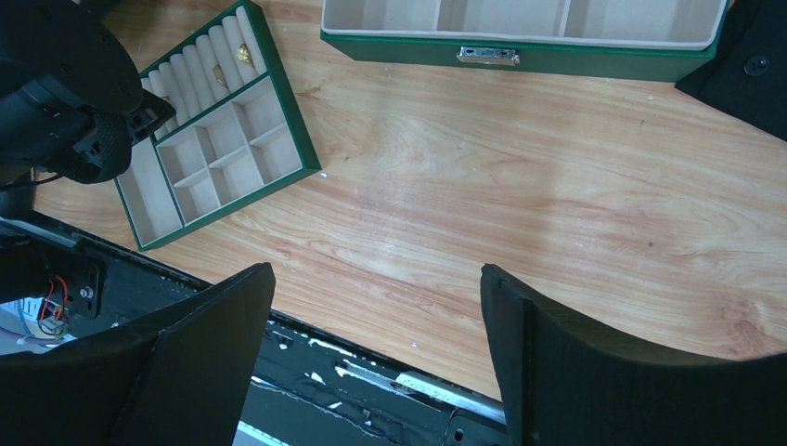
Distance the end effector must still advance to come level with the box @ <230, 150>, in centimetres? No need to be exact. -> 21
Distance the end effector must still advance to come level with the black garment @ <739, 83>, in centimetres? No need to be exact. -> 14
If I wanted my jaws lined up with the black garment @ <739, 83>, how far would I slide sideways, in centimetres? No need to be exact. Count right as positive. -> 22
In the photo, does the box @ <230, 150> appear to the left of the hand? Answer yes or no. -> yes
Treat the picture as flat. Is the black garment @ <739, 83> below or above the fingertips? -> above
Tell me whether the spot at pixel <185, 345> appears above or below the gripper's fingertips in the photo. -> below
